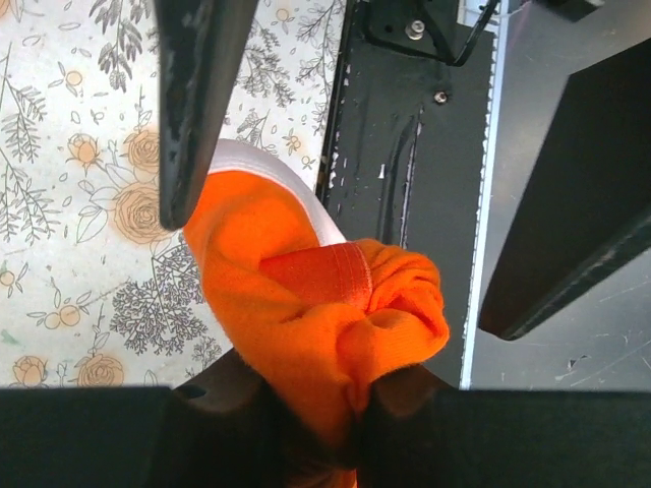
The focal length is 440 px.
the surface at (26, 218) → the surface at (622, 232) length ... 30.3 cm
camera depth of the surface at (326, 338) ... 8.3 cm
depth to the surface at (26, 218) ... 26.7 cm
